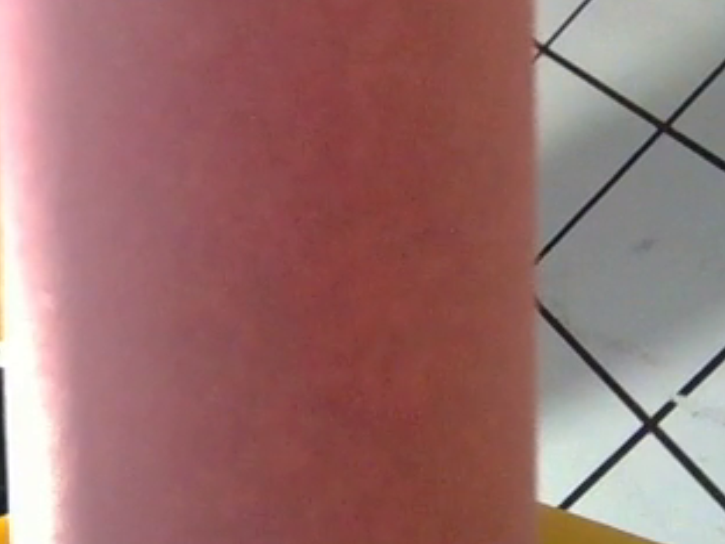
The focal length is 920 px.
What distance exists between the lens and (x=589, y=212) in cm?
45.2

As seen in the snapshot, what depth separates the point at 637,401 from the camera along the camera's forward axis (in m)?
0.399

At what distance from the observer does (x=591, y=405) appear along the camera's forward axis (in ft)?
1.346

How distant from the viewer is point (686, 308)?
400 millimetres

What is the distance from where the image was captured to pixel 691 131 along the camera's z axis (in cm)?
43.5

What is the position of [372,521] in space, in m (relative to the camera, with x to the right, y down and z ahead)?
(0.000, 0.014, 0.053)

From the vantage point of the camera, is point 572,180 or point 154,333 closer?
point 154,333

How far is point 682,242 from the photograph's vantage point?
414 mm

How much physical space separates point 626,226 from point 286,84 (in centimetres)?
40.5

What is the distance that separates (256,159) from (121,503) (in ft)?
0.068

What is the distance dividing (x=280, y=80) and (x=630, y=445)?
36.9 cm

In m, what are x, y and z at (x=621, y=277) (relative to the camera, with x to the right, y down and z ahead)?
(0.113, 0.001, 0.427)

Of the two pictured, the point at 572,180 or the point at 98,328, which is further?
the point at 572,180

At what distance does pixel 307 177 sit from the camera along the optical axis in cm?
5.0

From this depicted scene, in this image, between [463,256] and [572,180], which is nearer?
[463,256]

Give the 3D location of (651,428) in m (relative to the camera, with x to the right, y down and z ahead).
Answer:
(0.113, 0.061, 0.389)

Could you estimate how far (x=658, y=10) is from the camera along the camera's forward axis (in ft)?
1.561

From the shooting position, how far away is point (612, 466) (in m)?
0.394
